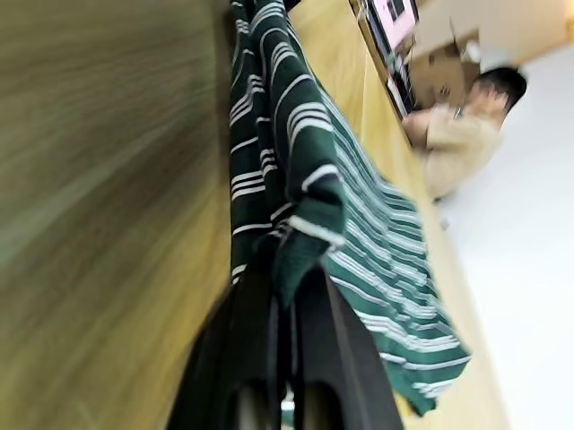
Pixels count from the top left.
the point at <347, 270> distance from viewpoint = 164 mm.
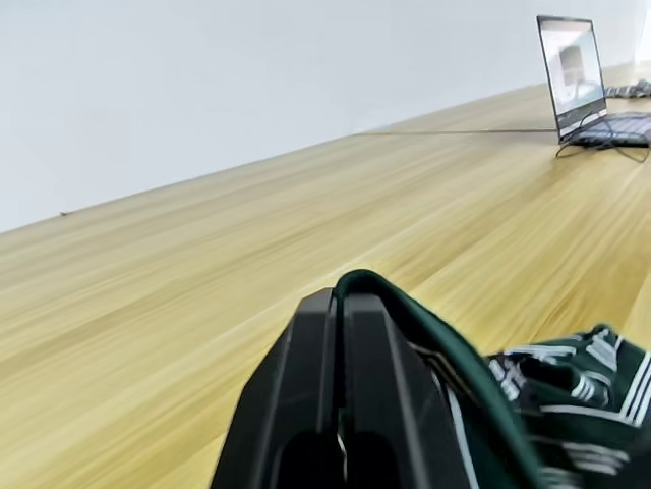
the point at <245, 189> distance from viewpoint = 597 mm.
